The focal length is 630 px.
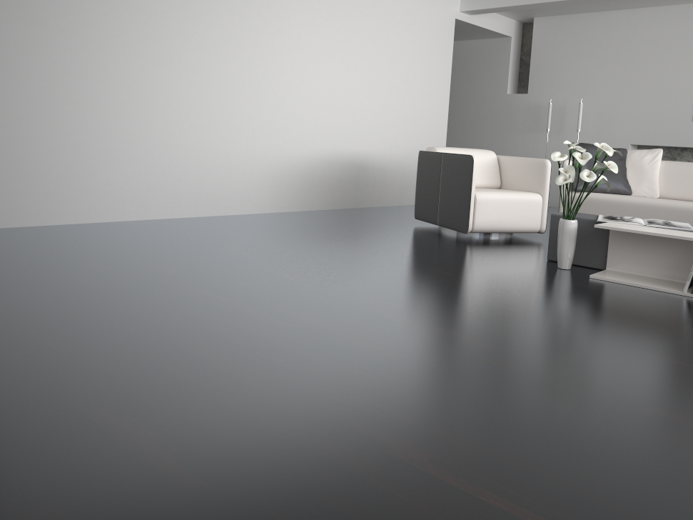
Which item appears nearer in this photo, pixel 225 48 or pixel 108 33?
pixel 108 33

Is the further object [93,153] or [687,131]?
[687,131]

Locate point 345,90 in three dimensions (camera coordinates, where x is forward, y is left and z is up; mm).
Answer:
(6207, 15, 1709)

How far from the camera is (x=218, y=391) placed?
1808 mm

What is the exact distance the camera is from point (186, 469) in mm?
1404

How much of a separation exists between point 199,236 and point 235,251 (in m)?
0.54

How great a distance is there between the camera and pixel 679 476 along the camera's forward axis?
1.50m

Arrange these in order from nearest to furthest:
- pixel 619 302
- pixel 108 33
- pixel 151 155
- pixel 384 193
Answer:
pixel 619 302
pixel 108 33
pixel 151 155
pixel 384 193

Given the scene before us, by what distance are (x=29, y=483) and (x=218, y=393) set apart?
56cm

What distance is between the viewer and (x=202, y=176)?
518 centimetres

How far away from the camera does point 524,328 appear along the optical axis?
2605mm

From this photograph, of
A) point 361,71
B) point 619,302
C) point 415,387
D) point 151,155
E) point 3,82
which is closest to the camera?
point 415,387

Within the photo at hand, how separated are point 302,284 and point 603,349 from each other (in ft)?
4.58

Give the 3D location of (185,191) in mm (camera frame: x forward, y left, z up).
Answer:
(5098, 1307, 562)

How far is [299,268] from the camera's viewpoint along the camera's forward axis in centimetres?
347

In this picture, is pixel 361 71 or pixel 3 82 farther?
pixel 361 71

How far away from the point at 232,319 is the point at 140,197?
270 cm

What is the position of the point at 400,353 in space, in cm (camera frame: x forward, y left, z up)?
(221, -18, -32)

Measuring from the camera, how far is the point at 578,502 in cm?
137

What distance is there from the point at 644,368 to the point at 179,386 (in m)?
1.54

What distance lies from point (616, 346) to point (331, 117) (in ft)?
13.9

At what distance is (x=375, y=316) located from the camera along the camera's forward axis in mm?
2647

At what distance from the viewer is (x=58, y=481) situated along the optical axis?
1.33 meters
